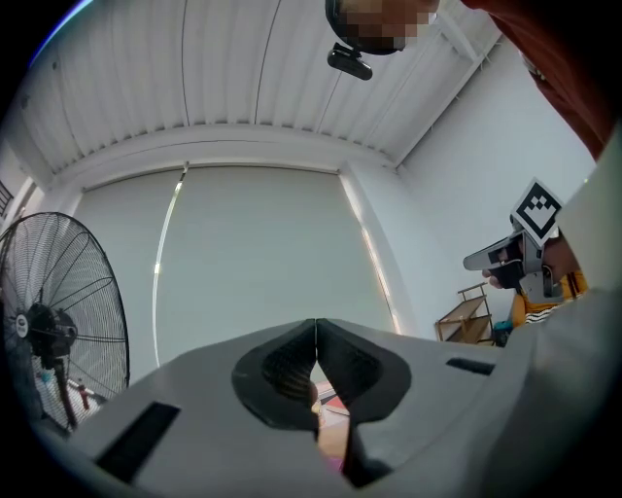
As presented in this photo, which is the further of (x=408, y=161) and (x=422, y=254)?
(x=408, y=161)

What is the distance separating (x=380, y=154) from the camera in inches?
74.83

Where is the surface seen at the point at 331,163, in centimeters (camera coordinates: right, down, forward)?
(25.9, -103.5, 166.4)

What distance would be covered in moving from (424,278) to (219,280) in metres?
1.680

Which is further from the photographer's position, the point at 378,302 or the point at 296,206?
the point at 296,206

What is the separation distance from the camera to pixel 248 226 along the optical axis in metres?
1.099

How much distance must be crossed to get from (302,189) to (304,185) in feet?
0.242

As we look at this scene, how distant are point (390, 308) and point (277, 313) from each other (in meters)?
0.956

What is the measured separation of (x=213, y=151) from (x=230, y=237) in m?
0.990

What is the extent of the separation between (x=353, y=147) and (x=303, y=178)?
0.854 m

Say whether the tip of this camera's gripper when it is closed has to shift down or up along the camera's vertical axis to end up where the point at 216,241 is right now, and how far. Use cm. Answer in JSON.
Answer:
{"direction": "up", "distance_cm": 9.6}

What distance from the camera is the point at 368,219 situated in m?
1.384

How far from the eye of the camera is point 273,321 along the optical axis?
0.853 metres

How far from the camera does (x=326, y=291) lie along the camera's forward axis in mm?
1050

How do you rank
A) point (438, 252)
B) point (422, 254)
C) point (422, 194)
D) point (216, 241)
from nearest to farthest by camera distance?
point (216, 241), point (422, 254), point (438, 252), point (422, 194)

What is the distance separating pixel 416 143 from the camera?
156.3 centimetres

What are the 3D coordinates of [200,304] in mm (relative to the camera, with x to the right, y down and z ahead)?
(-688, 360, 757)

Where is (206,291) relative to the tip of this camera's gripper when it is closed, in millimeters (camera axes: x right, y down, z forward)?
(-675, 227, 693)

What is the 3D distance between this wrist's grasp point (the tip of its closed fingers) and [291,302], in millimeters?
900

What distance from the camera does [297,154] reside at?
1.472 m

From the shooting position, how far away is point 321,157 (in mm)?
1573

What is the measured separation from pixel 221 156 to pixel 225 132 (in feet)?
0.846

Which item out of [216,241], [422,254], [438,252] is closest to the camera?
[216,241]

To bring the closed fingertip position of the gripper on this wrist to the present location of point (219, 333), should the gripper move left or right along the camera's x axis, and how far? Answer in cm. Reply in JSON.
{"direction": "left", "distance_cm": 55.8}

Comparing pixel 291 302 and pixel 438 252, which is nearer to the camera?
pixel 291 302

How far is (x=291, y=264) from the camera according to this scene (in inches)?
42.03

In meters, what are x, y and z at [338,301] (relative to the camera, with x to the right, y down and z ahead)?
(0.206, 0.399, 1.046)
